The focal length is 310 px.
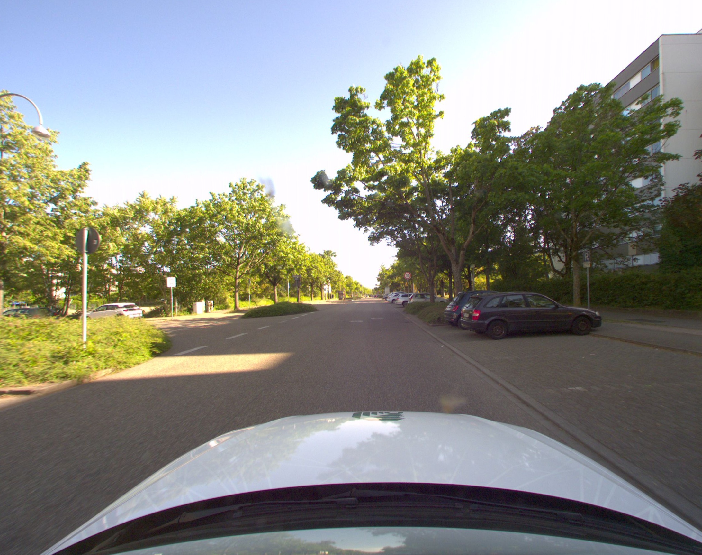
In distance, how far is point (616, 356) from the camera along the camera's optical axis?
5957 millimetres

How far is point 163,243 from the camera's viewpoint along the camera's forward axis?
1072 inches

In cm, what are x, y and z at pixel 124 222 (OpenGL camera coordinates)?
(-1864, 446, -2763)

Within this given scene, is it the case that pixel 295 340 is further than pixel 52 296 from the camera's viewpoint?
No

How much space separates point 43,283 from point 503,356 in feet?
117

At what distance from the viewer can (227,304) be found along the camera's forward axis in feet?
107

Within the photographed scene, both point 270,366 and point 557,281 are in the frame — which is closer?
point 270,366

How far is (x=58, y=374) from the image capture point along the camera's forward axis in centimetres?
600

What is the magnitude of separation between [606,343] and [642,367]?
8.68 feet

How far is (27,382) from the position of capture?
5.73m

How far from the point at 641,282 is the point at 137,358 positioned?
786 inches

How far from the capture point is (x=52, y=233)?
1486 cm

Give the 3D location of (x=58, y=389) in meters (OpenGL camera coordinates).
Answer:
(-5.00, -1.91, -5.67)

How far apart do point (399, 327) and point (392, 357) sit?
692cm

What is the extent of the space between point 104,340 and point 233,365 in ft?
11.0

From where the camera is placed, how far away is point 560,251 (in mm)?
22812

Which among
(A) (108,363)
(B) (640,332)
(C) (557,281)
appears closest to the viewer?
(A) (108,363)

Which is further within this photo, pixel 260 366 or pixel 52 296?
pixel 52 296

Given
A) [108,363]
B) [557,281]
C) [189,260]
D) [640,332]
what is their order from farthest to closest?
[189,260], [557,281], [640,332], [108,363]

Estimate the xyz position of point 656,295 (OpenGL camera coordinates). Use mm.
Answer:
(13911, -783, -13136)

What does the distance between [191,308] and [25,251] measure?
46.2 ft

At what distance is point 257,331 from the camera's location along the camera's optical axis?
14.0m

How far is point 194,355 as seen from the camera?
8583 millimetres
